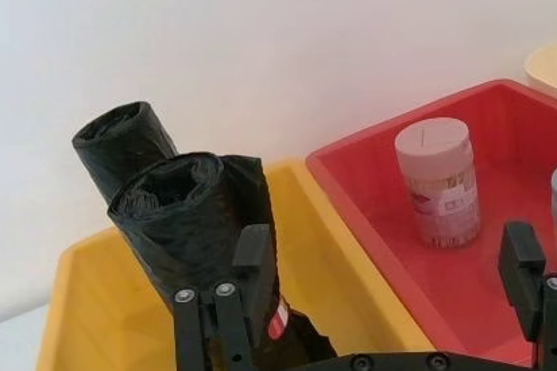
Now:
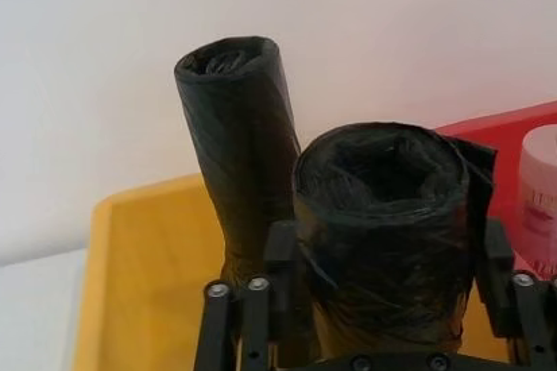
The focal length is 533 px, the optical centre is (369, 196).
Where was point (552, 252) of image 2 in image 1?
[440, 228]
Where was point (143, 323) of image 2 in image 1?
[110, 340]
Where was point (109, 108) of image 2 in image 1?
[64, 173]
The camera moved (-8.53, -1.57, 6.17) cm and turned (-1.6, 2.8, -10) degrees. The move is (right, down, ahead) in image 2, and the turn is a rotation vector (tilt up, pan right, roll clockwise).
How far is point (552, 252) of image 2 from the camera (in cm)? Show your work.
Match in image 1: (440, 228)
Lens distortion: small
Without the rotation = (440, 228) rotated by (1.6, -2.8, 10) degrees = (408, 223)
Shift in x = 408 − 552 = -144 px
Pixels from centre = 408 − 369 = 39 px
Depth = (focal length × move right − pixels from centre × move ahead) ÷ shift = (533 × (-8.53) − 39 × 6.17) ÷ (-144) = (-4546.49 − 240.63) ÷ (-144) = -4787.12 ÷ (-144) = 33.2 cm
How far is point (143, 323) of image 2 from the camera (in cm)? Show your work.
Match in image 1: (110, 340)
Lens distortion: small
Without the rotation = (110, 340) rotated by (1.6, -2.8, 10) degrees = (58, 278)
Shift in x = 58 − 143 = -85 px
Pixels from centre = 58 − 369 = -311 px
Depth = (focal length × move right − pixels from centre × move ahead) ÷ shift = (533 × (-8.53) − (-311) × 6.17) ÷ (-85) = (-4546.49 − (-1918.87)) ÷ (-85) = -2627.62 ÷ (-85) = 30.9 cm
